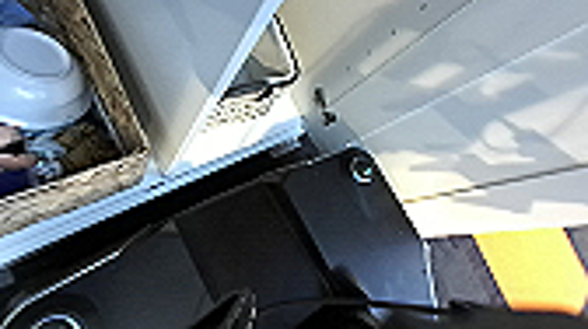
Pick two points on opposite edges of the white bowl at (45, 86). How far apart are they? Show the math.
Real span ≈ 14.7 cm
Edges: (45, 36), (45, 127)
Apparent span = 127 - 36 = 91 px
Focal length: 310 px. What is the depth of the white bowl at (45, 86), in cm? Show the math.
Depth = focal length * real span / apparent span = 310 * 14.7 / 91 = 50.1 cm
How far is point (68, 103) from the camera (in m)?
0.529
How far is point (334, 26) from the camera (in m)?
0.652
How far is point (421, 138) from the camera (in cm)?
64.4
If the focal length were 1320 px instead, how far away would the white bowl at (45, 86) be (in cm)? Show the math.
Depth = focal length * real span / apparent span = 1320 * 14.7 / 91 = 213.2 cm
